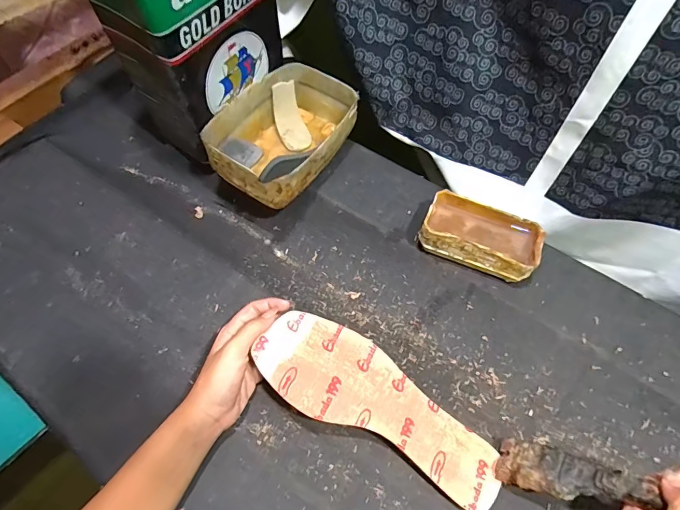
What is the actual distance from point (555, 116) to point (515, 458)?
395 millimetres

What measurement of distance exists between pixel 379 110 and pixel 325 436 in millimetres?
452

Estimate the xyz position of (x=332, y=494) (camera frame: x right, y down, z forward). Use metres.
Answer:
(-0.007, 0.209, 0.364)

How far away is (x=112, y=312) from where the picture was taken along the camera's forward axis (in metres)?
0.440

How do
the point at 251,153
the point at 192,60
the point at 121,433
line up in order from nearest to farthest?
the point at 121,433 < the point at 192,60 < the point at 251,153

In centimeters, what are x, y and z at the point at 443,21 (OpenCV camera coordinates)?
(13.2, -29.6, 52.8)

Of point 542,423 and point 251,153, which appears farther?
point 251,153

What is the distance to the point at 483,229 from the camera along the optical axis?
48.3 cm

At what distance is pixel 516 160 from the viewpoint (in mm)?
576

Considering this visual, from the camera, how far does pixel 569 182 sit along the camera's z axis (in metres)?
0.546

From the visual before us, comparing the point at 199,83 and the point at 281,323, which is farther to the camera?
the point at 199,83

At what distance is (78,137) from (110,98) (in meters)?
0.082

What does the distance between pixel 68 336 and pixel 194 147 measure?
0.253 metres

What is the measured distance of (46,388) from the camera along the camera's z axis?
0.393 metres

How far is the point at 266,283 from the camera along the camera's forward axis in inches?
18.56

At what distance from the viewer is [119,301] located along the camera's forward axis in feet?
1.468

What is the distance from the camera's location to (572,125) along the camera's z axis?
19.78 inches

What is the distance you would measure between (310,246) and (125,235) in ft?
0.701

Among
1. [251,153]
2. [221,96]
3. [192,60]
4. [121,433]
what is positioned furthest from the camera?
[251,153]

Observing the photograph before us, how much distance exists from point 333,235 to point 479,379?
23.3 cm

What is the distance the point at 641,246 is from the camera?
0.612 m

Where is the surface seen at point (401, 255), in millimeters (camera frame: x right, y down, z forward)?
(73, 1, 490)

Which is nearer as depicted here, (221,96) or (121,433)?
(121,433)
